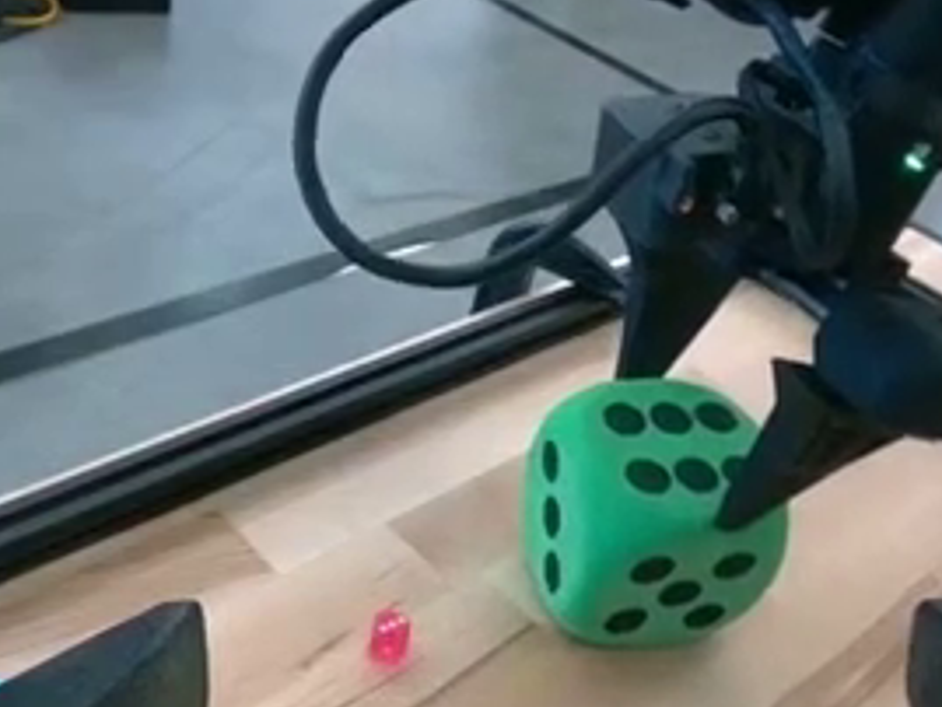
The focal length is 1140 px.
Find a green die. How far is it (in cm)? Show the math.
Location: (646, 575)
Edge pixels: (656, 383), (656, 645)
Size in the image = 645 − 383 = 262 px
Physical size ≈ 10.2 cm
Depth = focal length × physical size ÷ size in the image = 1140 × 10.2 ÷ 262 = 44.4 cm
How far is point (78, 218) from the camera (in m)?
2.176
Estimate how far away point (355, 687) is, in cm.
41.0
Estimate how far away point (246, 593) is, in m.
0.434
